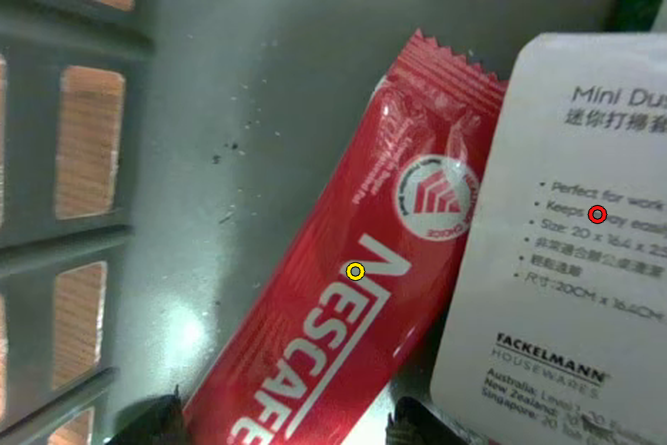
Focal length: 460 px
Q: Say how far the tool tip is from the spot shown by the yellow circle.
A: 36 mm
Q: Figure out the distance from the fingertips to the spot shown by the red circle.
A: 67 mm
